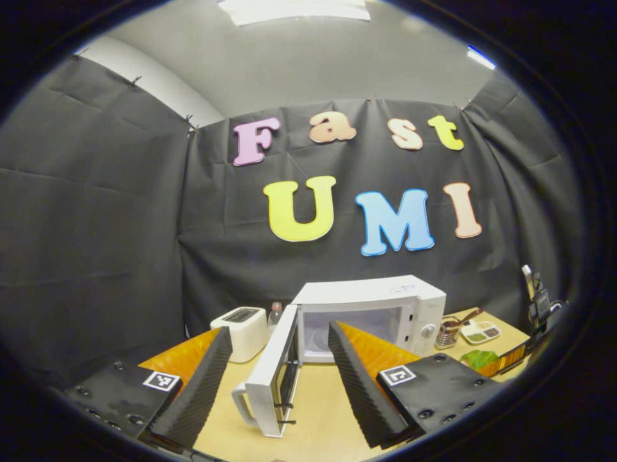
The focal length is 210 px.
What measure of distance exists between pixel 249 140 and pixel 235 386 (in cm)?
134.3

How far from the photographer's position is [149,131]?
2.583 ft

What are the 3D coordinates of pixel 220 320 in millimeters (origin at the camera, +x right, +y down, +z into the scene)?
(-288, 350, 592)

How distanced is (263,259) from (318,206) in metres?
0.380

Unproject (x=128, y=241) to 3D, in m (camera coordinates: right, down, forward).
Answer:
(-0.787, 0.051, 0.652)

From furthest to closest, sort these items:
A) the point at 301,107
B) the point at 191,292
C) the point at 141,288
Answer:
the point at 301,107 → the point at 191,292 → the point at 141,288

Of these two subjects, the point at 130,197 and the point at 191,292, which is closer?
the point at 130,197

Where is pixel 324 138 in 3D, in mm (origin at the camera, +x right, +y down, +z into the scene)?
(107, -571, 1025)

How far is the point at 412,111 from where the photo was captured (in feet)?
3.296

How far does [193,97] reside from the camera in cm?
173.4

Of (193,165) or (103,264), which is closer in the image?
(103,264)

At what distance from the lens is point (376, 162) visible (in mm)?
964

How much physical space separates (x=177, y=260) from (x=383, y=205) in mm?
1089

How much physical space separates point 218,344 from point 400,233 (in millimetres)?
917

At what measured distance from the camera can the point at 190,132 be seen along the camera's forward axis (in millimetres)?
1146

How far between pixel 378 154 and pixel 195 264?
1.168m

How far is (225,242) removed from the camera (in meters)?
0.952

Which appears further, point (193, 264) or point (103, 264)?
point (193, 264)

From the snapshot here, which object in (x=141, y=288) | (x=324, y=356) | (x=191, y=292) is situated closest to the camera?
(x=324, y=356)

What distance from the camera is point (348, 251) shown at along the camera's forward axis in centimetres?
90.0

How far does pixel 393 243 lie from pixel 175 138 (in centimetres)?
144.1

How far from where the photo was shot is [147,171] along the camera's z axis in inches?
31.08

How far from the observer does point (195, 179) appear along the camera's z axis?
3.388ft
